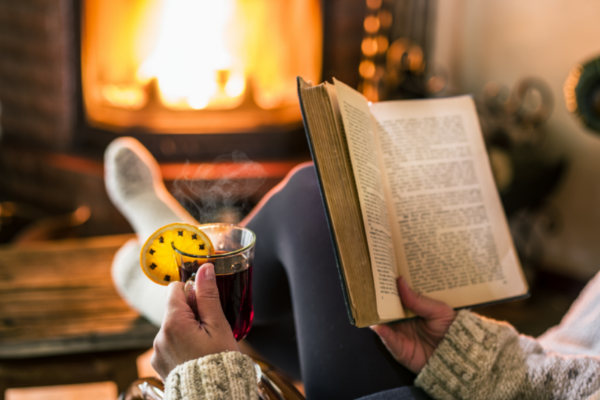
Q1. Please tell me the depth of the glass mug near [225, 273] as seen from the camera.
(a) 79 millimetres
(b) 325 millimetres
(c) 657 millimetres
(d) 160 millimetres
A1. c

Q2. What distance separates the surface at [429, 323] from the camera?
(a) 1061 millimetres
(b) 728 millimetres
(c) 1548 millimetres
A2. b

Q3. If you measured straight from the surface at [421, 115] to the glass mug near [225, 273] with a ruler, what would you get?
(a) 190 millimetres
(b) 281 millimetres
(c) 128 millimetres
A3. b

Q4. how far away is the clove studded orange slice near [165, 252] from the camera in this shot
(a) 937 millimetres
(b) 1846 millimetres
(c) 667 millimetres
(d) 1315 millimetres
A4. c

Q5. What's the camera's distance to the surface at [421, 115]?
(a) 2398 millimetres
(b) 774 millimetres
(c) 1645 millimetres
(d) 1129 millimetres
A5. b

